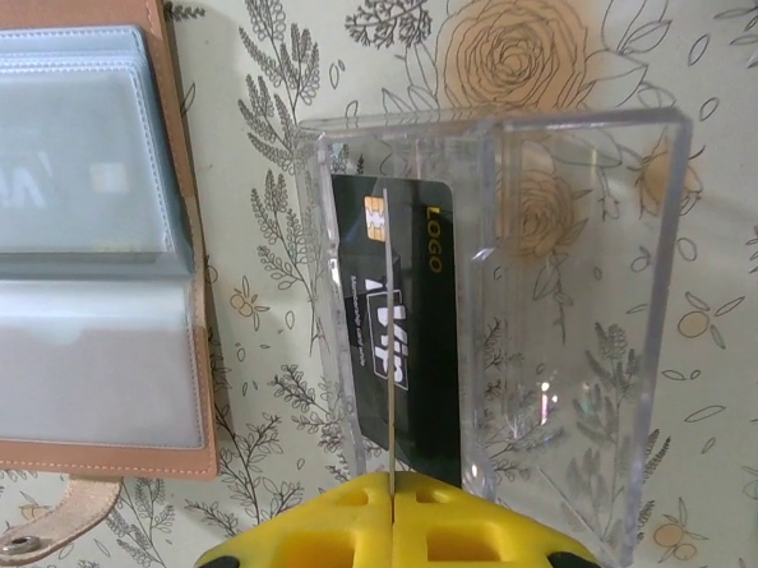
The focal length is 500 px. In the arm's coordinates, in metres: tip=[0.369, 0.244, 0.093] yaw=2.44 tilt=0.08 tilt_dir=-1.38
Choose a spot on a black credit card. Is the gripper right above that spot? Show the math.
Black credit card: at (414, 346)
Where the gripper would land: (399, 375)
Gap right in the picture ~ 0.005 m
Gap up in the picture ~ 0.010 m
Picture right, in the arm's axes = (cos(yaw), sin(yaw)) = (cos(2.44), sin(2.44)) = (-0.764, 0.645)
Picture up, in the arm's axes = (-sin(yaw), cos(yaw)) = (-0.645, -0.764)
Move = gap right * picture right + gap up * picture up = 0.005 * (-0.764, 0.645) + 0.010 * (-0.645, -0.764) = (-0.010, -0.004) m
New position = tip + move = (0.369, 0.244) + (-0.010, -0.004) = (0.359, 0.240) m
Distance to move = sqrt((-0.010)**2 + (-0.004)**2) = 0.011 m
Lined up (within 0.02 m)? 0.011 < 0.02, so yes
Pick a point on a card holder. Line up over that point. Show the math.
Card holder: at (197, 321)
Where the gripper would land: (399, 375)
Gap right in the picture ~ -0.067 m
Gap up in the picture ~ 0.002 m
Picture right, in the arm's axes = (cos(yaw), sin(yaw)) = (cos(2.44), sin(2.44)) = (-0.764, 0.645)
Picture up, in the arm's axes = (-sin(yaw), cos(yaw)) = (-0.645, -0.764)
Move = gap right * picture right + gap up * picture up = -0.067 * (-0.764, 0.645) + 0.002 * (-0.645, -0.764) = (0.050, -0.045) m
New position = tip + move = (0.369, 0.244) + (0.050, -0.045) = (0.419, 0.199) m
Distance to move = sqrt(0.050**2 + (-0.045)**2) = 0.067 m
Lined up before moving (within 0.02 m)? 0.067 >= 0.02, so no
